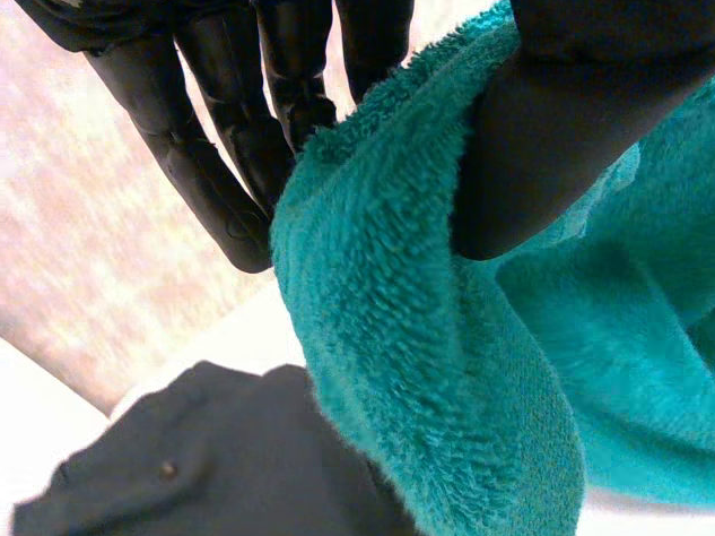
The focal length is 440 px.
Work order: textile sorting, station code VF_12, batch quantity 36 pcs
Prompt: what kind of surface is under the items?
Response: White surface, mottled pinkish-beige area beside it

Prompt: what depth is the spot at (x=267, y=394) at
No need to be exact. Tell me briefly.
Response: Close to 37 cm.

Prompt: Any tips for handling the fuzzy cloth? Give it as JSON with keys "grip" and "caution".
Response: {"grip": "pinch a thick fold between thumb and fingers", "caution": "move slowly so loose folds don't drag or snag"}

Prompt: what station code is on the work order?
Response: The station code on the work order is VF_12.

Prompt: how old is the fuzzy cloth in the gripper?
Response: The photo can't show how old the cloth is.

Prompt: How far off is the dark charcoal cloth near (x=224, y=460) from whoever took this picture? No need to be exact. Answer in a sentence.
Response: The camera is 32 cm from the dark charcoal cloth near (x=224, y=460).

